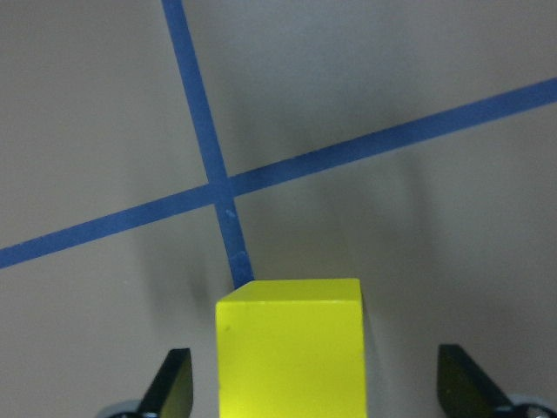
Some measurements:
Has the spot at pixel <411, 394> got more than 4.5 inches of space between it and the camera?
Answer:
yes
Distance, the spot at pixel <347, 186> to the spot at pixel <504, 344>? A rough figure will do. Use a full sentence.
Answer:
The 3D distance between the spot at pixel <347, 186> and the spot at pixel <504, 344> comes to 4 inches.
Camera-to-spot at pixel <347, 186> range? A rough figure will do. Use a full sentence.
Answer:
From the lens, the spot at pixel <347, 186> is about 7 inches away.
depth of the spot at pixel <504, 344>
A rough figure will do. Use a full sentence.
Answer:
From where the picture was taken, the spot at pixel <504, 344> is about 7 inches away.
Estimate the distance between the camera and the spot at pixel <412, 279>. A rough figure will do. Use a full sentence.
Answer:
The estimated depth of the spot at pixel <412, 279> from the camera is 7 inches.
